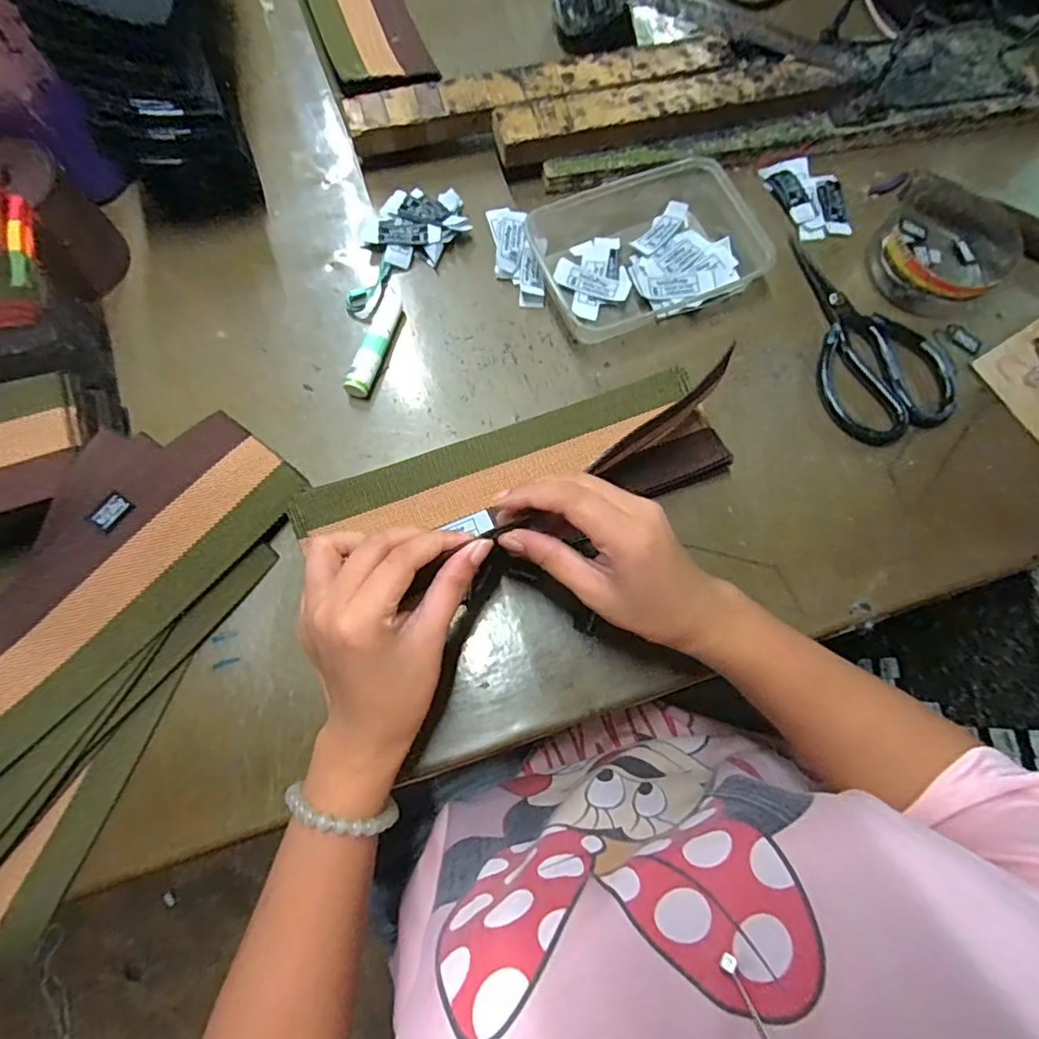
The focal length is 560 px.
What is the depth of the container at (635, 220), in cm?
44.4
